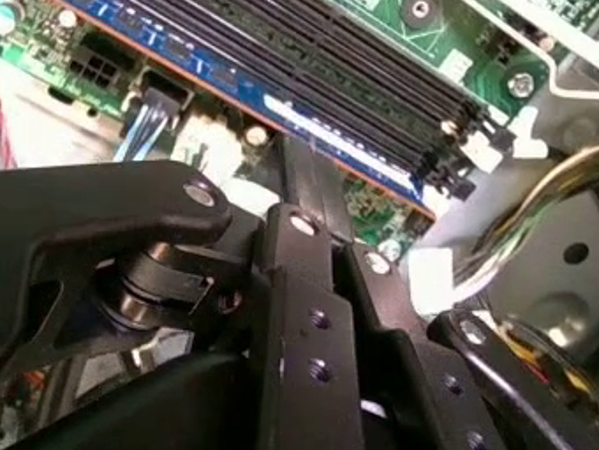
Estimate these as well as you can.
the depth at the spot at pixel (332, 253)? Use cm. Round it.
13
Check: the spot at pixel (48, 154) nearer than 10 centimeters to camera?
No.
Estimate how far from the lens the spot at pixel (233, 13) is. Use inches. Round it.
8
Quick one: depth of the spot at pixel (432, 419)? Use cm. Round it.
9
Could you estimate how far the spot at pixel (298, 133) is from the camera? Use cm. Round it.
20
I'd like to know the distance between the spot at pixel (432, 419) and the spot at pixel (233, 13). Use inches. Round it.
6
